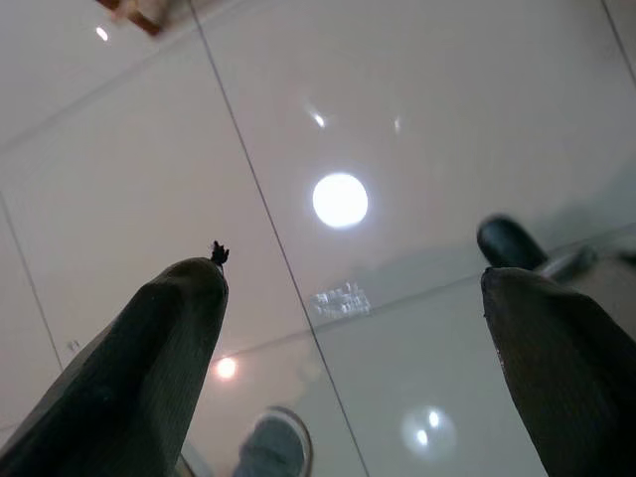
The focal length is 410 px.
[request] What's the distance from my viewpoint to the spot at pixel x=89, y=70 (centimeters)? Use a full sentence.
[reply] The spot at pixel x=89, y=70 is at a depth of 83.7 cm.
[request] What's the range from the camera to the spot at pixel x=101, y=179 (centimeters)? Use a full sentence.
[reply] The distance from the camera to the spot at pixel x=101, y=179 is 85.4 cm.
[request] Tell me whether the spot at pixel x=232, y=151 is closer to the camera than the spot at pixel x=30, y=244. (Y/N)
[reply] Y.
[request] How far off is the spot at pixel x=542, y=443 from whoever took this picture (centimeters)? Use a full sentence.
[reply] The distance from the camera to the spot at pixel x=542, y=443 is 7.7 cm.
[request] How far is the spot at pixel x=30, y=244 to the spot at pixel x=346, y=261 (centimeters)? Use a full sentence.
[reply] Taking depth into account, the spot at pixel x=30, y=244 and the spot at pixel x=346, y=261 are 75.8 cm apart.
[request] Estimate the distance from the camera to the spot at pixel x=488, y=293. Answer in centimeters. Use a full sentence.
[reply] The distance between the lens and the spot at pixel x=488, y=293 is 9.8 cm.
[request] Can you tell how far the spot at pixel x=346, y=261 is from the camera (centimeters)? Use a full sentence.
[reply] Looking through the camera, the spot at pixel x=346, y=261 is about 70.1 cm away.
